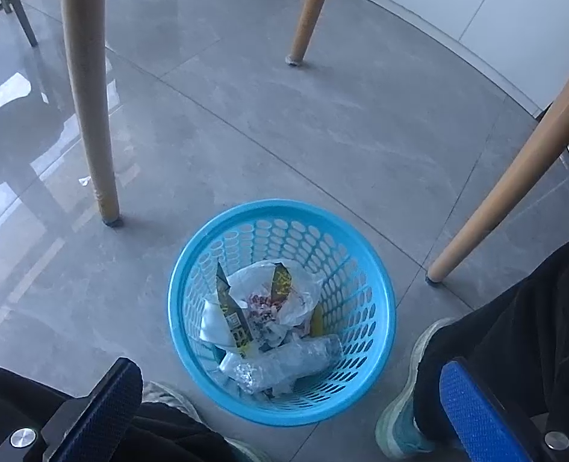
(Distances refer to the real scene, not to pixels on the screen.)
| line length pixel (x=208, y=373) to pixel (x=332, y=97) | 73.1 cm. |
| distance camera to pixel (x=430, y=375) | 48.3 cm. |
| camera depth of pixel (x=332, y=97) | 88.1 cm. |
| line length pixel (x=430, y=375) to pixel (x=191, y=353) | 34.4 cm. |
| d(pixel (x=315, y=62), pixel (x=86, y=218)) | 69.6 cm. |
